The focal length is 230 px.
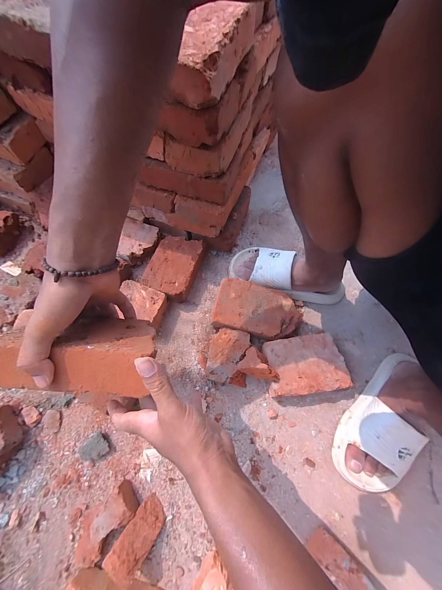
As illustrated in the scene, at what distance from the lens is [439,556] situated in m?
0.377

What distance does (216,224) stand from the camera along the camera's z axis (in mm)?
477

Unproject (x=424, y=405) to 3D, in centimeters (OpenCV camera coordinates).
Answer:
(31.3, 16.9, 34.7)

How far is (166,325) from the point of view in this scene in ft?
1.677

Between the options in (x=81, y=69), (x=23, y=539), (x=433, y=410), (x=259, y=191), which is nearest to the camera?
(x=81, y=69)

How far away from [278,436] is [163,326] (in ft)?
1.067

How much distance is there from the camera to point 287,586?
14.5 cm

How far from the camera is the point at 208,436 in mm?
213

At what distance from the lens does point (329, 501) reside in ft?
1.326

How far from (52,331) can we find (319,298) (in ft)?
1.665

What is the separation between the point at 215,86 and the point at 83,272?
0.267 m

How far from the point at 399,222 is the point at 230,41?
0.958 feet

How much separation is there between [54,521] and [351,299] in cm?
72.2

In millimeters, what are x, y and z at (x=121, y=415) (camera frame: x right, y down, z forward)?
(-117, 142, 266)

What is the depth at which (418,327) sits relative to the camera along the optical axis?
1.027ft

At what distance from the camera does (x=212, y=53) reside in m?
0.257

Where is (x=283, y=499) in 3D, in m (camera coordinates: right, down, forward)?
(0.111, 0.364, 0.403)

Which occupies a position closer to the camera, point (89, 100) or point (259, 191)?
point (89, 100)

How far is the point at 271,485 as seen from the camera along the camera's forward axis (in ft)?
1.344

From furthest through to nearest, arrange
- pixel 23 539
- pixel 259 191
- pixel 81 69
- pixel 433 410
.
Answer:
pixel 259 191 > pixel 23 539 > pixel 433 410 > pixel 81 69

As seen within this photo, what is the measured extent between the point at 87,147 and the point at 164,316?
14.80 inches

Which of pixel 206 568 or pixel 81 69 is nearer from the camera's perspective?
pixel 81 69

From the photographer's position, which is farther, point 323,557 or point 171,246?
point 171,246
